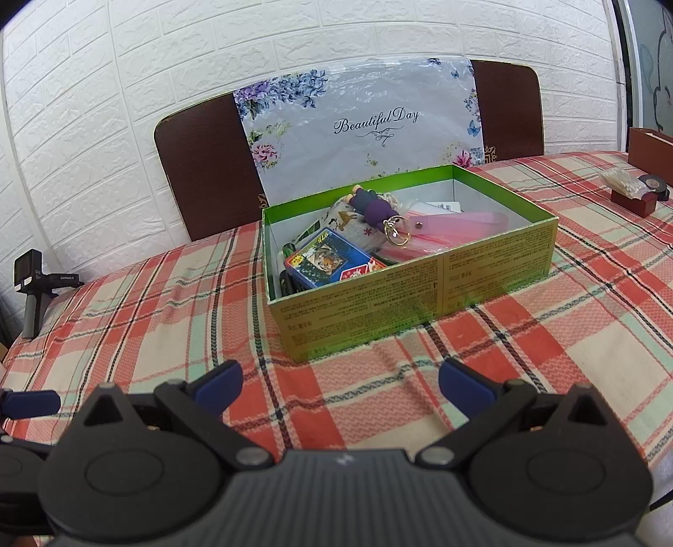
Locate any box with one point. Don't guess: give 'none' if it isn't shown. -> [421, 290]
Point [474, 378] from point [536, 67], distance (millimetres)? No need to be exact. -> 849
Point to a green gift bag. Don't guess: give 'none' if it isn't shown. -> none
